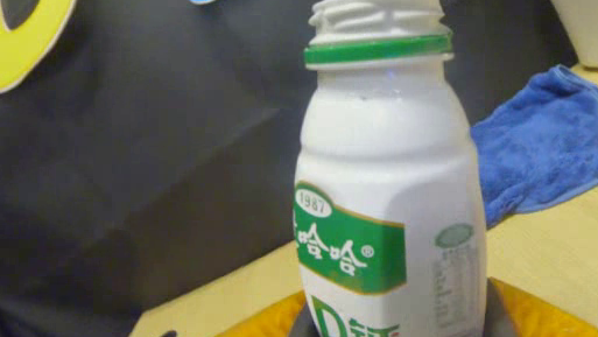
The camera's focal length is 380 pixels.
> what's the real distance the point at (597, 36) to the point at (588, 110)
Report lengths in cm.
Looks like 16.4 cm.
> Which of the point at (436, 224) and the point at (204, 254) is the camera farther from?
The point at (204, 254) is further away.
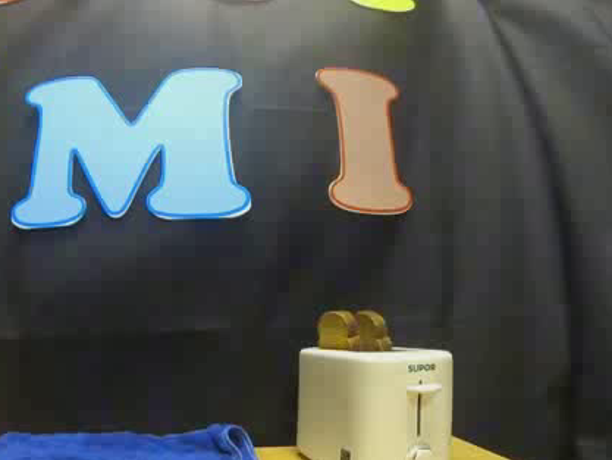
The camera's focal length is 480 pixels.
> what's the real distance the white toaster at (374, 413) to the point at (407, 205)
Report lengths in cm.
Looks like 47.5 cm.
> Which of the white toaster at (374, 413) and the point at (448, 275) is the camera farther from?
The point at (448, 275) is further away.
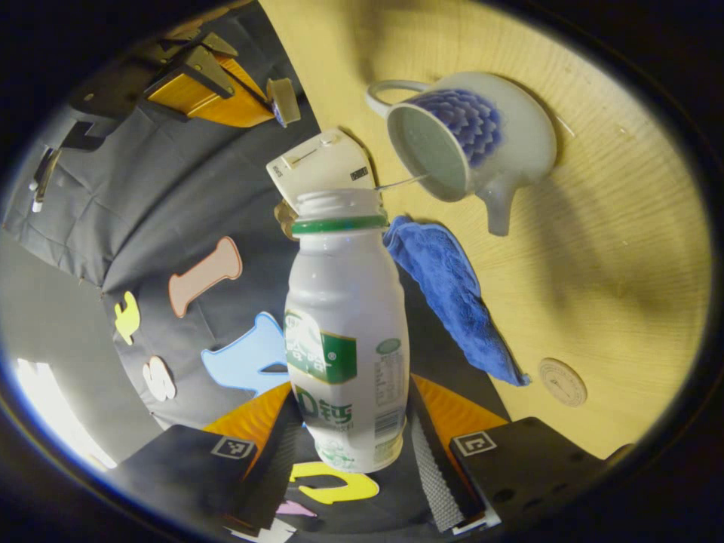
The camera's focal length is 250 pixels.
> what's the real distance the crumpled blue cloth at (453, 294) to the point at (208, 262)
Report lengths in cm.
Looks like 64.1 cm.
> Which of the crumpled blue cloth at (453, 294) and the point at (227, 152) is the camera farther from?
The point at (227, 152) is further away.
